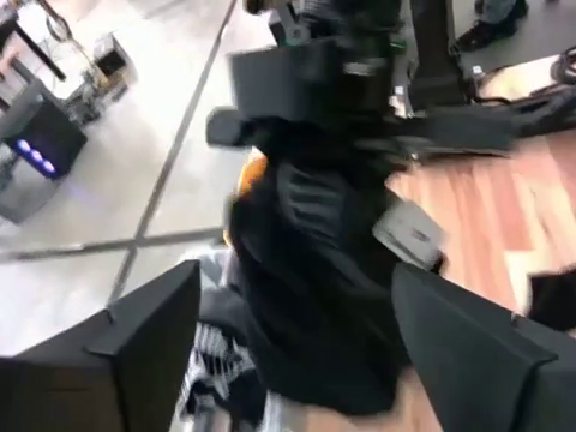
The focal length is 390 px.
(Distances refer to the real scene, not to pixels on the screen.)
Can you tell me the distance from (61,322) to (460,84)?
2.292 m

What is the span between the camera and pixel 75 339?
0.062 metres

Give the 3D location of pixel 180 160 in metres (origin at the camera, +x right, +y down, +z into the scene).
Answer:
(-0.738, -0.382, 2.629)

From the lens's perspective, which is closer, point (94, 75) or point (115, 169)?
point (115, 169)

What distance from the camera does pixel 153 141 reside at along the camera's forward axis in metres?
2.954

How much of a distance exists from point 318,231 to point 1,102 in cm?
373.2

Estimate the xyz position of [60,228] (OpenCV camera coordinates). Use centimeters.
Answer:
(-165.3, 9.2, 271.5)

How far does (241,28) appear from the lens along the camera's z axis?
11.749ft

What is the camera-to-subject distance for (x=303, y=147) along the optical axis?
0.225 meters

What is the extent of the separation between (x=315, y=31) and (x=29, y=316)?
105.02 inches

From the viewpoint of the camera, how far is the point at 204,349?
440 millimetres

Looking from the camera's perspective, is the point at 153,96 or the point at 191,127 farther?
the point at 153,96

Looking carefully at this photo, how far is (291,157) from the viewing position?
228 millimetres

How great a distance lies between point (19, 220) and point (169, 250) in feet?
5.938

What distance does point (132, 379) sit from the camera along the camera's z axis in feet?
0.205

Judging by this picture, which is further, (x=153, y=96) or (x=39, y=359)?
(x=153, y=96)

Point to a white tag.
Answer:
(413, 234)

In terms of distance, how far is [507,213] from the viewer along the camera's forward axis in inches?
22.84
